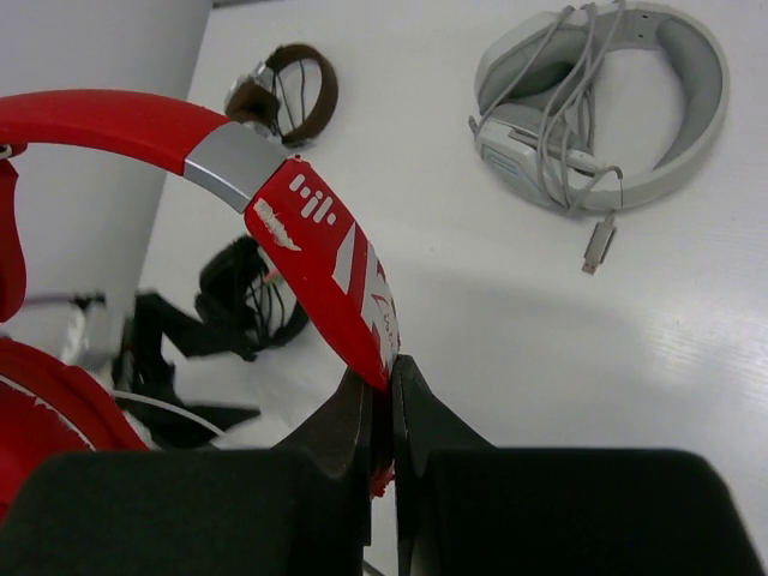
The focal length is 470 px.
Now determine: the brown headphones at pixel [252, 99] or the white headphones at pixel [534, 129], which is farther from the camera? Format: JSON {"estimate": "brown headphones"}
